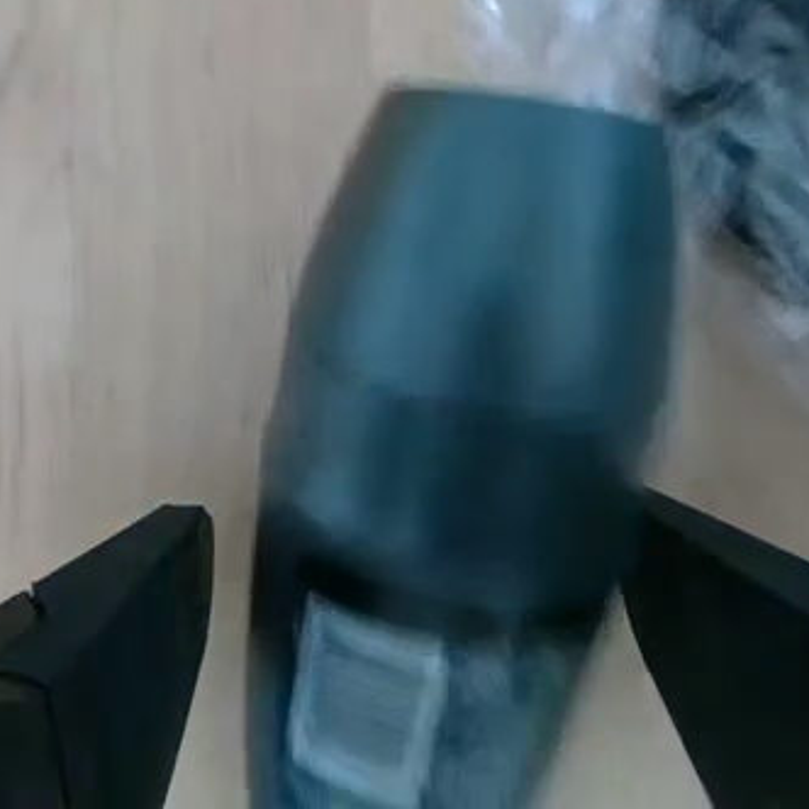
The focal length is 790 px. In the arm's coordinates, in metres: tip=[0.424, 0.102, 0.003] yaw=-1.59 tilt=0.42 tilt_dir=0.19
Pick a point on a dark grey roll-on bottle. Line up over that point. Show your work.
Dark grey roll-on bottle: pixel (473, 383)
Spot straight below the gripper: (410, 515)
Error right in the picture ≈ 0.006 m
Error up in the picture ≈ 0.016 m
Picture right, in the arm's axes = (cos(yaw), sin(yaw)) = (cos(-1.59), sin(-1.59)) = (-0.019, -1.000)
Picture up, in the arm's axes = (-sin(yaw), cos(yaw)) = (1.000, -0.019)
Move = error right × picture right + error up × picture up = 0.006 × (-0.019, -1.000) + 0.016 × (1.000, -0.019) = (0.016, -0.006) m
New position = tip + move = (0.424, 0.102) + (0.016, -0.006) = (0.440, 0.096) m
Length of the move = √(0.016² + (-0.006)²) = 0.017 m
Already lined up (within 0.02 m)? 0.017 < 0.02, so yes
